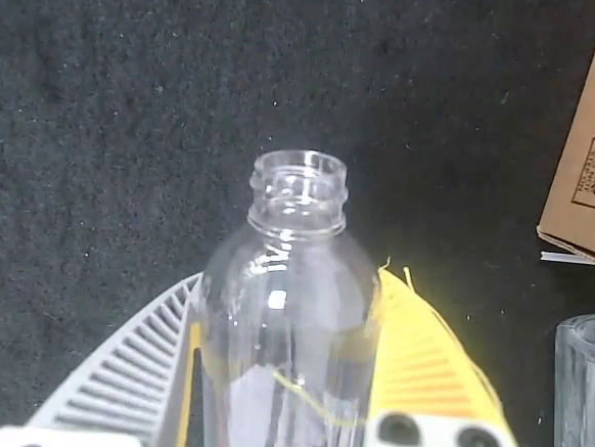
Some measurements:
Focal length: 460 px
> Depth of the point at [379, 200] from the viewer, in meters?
Looks like 0.176 meters.
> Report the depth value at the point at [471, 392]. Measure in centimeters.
Somewhere near 8.9 centimeters.
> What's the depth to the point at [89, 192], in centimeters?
The depth is 17.1 centimeters.
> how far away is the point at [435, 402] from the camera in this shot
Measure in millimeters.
88 millimeters from the camera.
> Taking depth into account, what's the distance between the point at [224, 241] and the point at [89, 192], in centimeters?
Around 5.4 centimeters.
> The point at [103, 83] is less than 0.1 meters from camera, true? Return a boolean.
False
